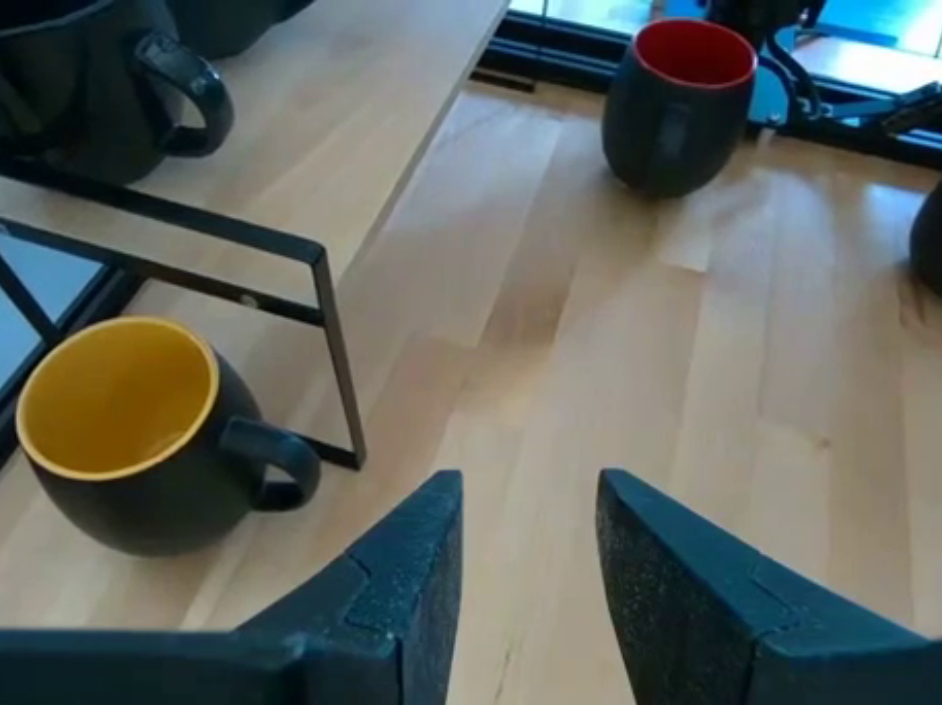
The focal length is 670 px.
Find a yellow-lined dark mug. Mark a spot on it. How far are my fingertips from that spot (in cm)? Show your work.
Where the fingertips would meet: at (527, 494), depth ≈ 11.0 cm
Yellow-lined dark mug: at (118, 415), depth ≈ 33.9 cm
Forward = object depth - fingertip depth = 33.9 - 11.0 = 22.9 cm
Right of the fingertips ≈ -18.7 cm
Down from the fingertips ≈ 0.0 cm
Straight-line distance = √(forward² + right² + down²) = √(22.9² + (-18.7)² + 0.0²) = 29.6 cm
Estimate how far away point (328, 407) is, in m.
0.421
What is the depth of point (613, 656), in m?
0.345
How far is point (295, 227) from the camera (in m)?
0.299
